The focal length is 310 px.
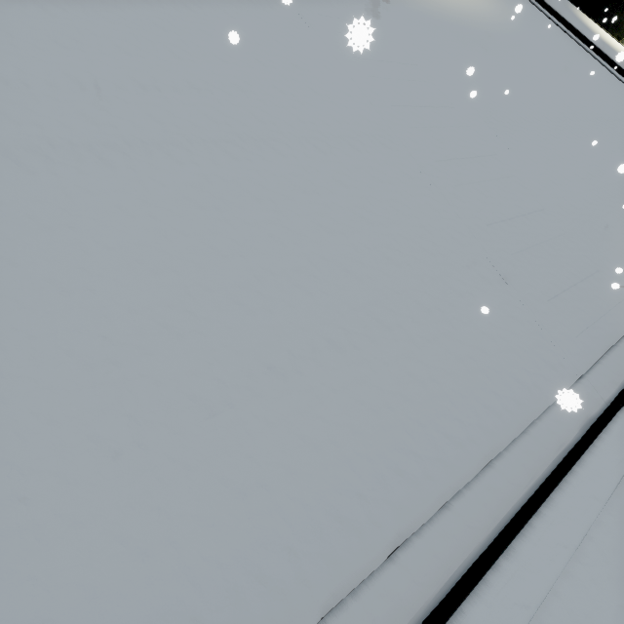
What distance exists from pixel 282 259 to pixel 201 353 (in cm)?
127

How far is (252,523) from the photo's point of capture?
2.13 m

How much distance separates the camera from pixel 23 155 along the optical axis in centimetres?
282

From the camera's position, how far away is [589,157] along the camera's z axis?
781cm

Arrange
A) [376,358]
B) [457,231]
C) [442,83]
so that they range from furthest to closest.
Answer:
[442,83]
[457,231]
[376,358]

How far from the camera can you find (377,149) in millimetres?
4777

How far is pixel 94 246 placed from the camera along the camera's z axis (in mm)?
2656

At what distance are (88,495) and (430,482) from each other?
254 centimetres

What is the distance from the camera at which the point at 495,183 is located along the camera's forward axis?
5.55 meters

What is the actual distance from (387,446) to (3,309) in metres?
3.13

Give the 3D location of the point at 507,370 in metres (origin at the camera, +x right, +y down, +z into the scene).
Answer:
(2.24, 0.66, 3.57)

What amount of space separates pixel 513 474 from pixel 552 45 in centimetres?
1726

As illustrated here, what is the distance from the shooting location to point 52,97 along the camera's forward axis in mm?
3209

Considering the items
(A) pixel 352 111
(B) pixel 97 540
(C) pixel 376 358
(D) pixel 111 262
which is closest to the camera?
(B) pixel 97 540

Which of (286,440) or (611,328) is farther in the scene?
(611,328)

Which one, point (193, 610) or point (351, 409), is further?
point (351, 409)

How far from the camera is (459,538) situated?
8.06ft

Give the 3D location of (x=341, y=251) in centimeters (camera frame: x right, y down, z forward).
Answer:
(34, -70, 356)

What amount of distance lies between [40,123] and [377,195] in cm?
375

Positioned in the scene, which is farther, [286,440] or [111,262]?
[111,262]

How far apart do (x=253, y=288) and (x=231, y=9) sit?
216 inches

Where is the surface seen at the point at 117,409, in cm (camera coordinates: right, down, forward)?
(-136, 69, 219)

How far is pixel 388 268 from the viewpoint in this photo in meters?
3.69
